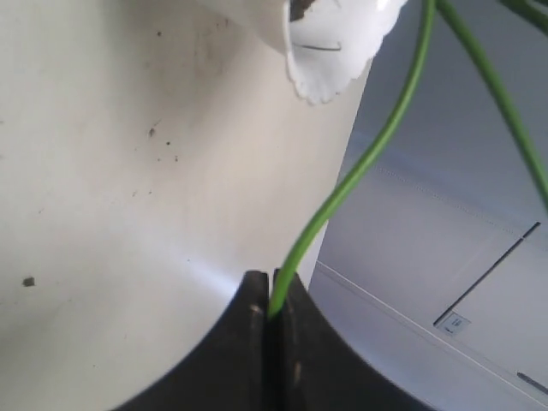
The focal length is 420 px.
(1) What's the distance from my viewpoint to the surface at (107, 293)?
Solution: 25.7 centimeters
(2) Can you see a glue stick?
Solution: no
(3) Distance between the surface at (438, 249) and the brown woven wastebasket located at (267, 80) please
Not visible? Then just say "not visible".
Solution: not visible
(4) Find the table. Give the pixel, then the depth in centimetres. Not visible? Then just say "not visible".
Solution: (27, 281), 19.3 centimeters
